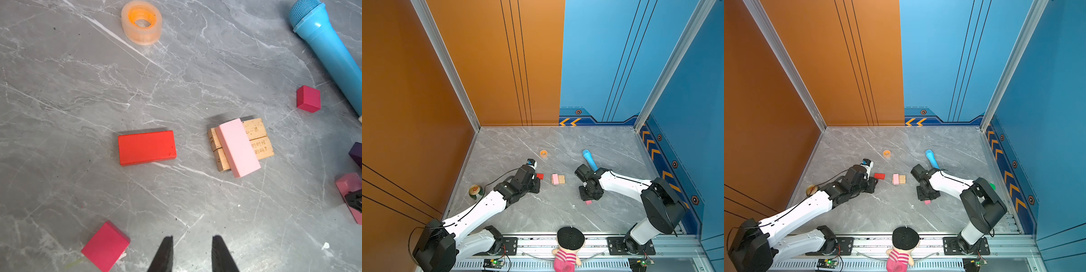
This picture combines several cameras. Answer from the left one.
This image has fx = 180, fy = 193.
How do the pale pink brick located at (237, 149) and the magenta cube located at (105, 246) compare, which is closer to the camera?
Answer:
magenta cube
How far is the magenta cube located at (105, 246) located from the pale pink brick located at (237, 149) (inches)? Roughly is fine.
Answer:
6
